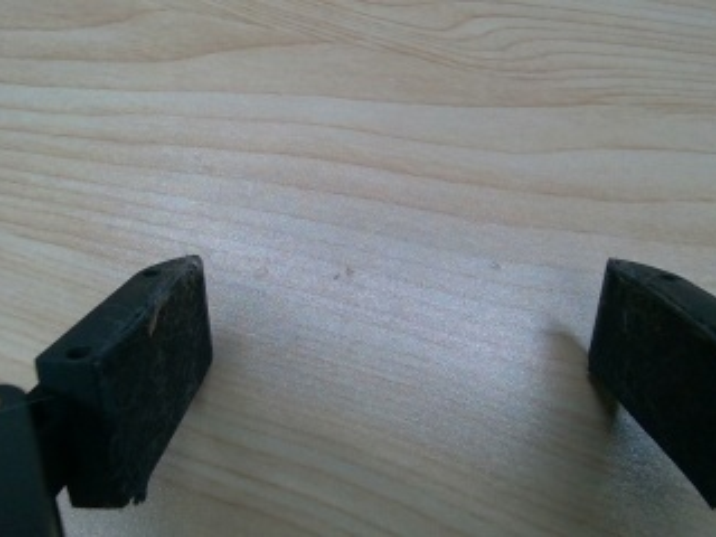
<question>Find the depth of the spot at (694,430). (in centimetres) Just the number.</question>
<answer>6.6</answer>
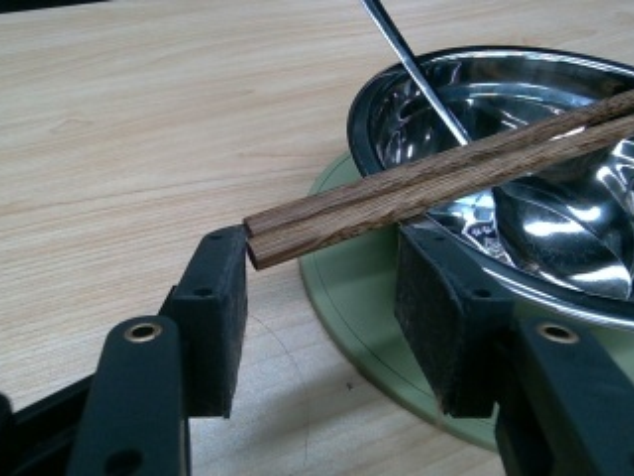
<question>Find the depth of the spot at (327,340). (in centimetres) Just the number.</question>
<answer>14.6</answer>
